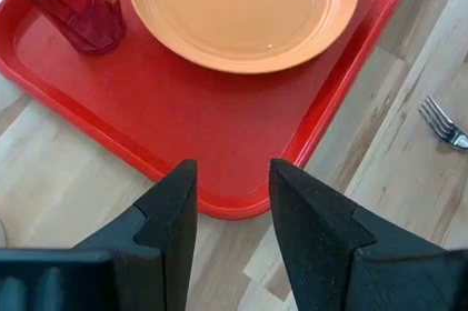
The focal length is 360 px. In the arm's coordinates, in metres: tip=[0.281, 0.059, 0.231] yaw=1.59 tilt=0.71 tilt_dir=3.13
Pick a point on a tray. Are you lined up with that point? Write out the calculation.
Tray: pixel (166, 110)
Where the gripper would land if lowered vertically: (211, 225)
Gap right in the picture ≈ -0.045 m
Gap up in the picture ≈ 0.112 m
Picture right, in the arm's axes = (cos(yaw), sin(yaw)) = (cos(1.59), sin(1.59)) = (-0.019, 1.000)
Picture up, in the arm's axes = (-sin(yaw), cos(yaw)) = (-1.000, -0.019)
Move = gap right × picture right + gap up × picture up = -0.045 × (-0.019, 1.000) + 0.112 × (-1.000, -0.019) = (-0.111, -0.047) m
Goal = tip + move = (0.281, 0.059) + (-0.111, -0.047) = (0.170, 0.012) m
Distance to move = √((-0.111)² + (-0.047)²) = 0.121 m
Lined up (within 0.02 m)? 0.121 ≥ 0.02, so no
